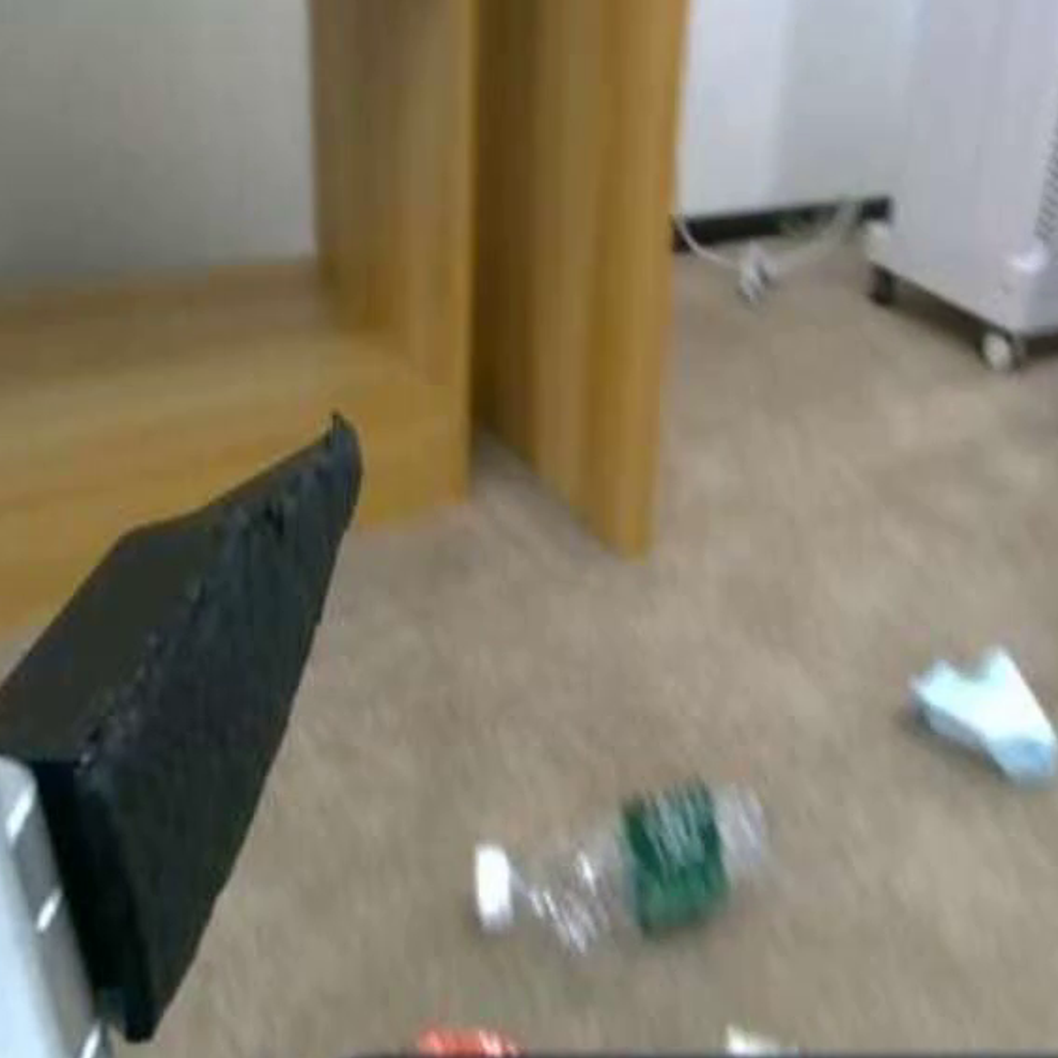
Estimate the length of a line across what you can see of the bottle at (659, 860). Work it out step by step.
Real size ≈ 14.5 cm
Edges: (480, 917), (764, 828)
Size in the image = √((764 - 480)² + (917 - 828)²) = 298 px
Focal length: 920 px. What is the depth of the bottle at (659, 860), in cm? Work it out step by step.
Distance from the camera = focal length · real size / size in the image = 920 · 14.5 / 298 = 44.8 cm
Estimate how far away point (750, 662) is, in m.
0.635
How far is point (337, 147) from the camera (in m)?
0.867
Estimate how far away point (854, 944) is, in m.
0.461
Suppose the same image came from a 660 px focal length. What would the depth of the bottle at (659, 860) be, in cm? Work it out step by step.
Distance from the camera = focal length · real size / size in the image = 660 · 14.5 / 298 = 32.1 cm
